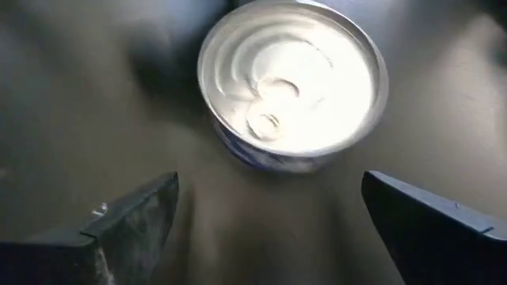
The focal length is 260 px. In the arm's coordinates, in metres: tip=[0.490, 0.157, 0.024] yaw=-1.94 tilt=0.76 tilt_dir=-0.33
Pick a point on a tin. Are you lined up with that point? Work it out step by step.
Tin: pixel (293, 79)
Spot straight below the gripper: (273, 197)
Gap right in the image ≈ 0.007 m
Gap up in the image ≈ 0.039 m
Image right, in the arm's axes = (cos(yaw), sin(yaw)) = (cos(-1.94), sin(-1.94)) = (-0.361, -0.933)
Image up, in the arm's axes = (-sin(yaw), cos(yaw)) = (0.933, -0.361)
Move = gap right * image right + gap up * image up = 0.007 * (-0.361, -0.933) + 0.039 * (0.933, -0.361) = (0.034, -0.021) m
Goal = tip + move = (0.490, 0.157) + (0.034, -0.021) = (0.524, 0.136) m
Distance to move = sqrt(0.034^2 + (-0.021)^2) = 0.040 m
Lined up (within 0.02 m)? 0.040 >= 0.02, so no
